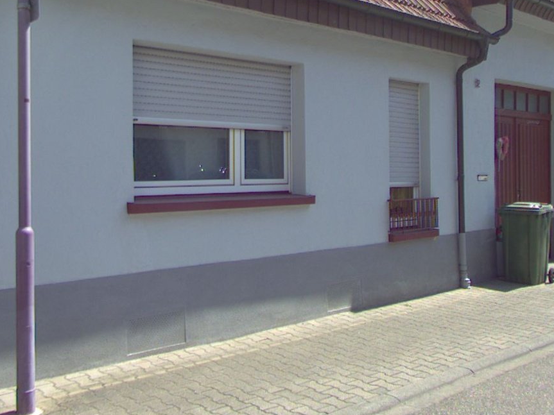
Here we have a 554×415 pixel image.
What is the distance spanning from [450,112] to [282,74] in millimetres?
2996

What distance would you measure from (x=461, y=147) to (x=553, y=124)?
12.3 ft

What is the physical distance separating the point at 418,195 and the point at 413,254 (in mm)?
876

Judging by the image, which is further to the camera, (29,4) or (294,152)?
(294,152)

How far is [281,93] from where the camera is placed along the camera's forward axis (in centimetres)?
668

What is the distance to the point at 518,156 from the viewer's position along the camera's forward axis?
1075 centimetres

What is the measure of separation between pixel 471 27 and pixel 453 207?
7.31 feet

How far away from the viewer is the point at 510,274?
954 centimetres

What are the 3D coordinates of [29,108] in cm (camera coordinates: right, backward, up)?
(-159, -389, 61)

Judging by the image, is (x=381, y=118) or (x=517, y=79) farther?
(x=517, y=79)

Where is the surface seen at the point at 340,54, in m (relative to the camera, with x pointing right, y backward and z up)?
(0.68, -7.06, 1.61)

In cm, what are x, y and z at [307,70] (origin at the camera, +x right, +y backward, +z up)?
(30, -669, 138)

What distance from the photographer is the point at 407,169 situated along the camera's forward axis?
830cm

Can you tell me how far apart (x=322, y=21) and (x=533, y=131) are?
606 cm

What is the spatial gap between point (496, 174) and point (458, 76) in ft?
5.54

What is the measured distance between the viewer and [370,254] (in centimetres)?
747

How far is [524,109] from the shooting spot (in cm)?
1089

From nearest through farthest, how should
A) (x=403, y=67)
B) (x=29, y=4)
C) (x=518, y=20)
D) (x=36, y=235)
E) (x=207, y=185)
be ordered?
(x=29, y=4)
(x=36, y=235)
(x=207, y=185)
(x=403, y=67)
(x=518, y=20)

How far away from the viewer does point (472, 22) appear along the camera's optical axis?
28.3ft

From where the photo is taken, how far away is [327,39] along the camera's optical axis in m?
6.89

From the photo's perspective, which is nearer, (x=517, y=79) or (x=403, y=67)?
(x=403, y=67)

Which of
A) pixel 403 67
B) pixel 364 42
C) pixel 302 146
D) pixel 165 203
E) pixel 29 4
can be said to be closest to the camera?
pixel 29 4

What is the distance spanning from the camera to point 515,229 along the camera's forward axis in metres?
9.40
